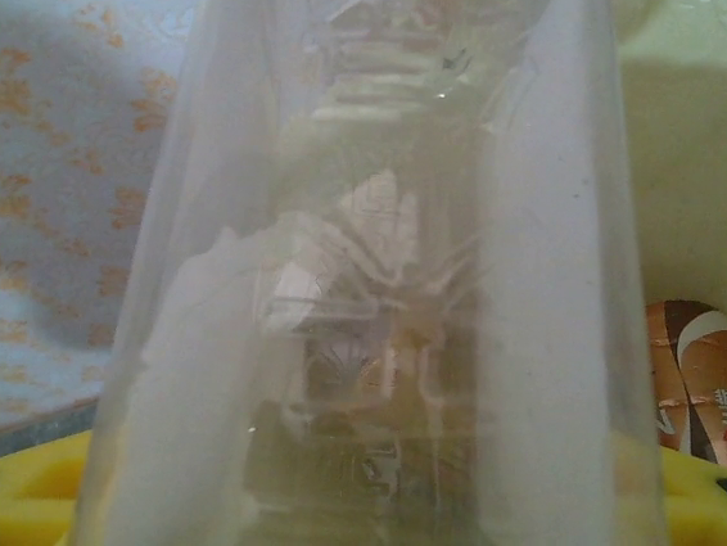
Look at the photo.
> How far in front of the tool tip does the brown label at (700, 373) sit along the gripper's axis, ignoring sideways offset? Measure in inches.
5 in
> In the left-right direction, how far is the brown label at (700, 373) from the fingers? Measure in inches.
right by 7 in
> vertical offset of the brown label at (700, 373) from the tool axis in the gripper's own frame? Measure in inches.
down by 4 in
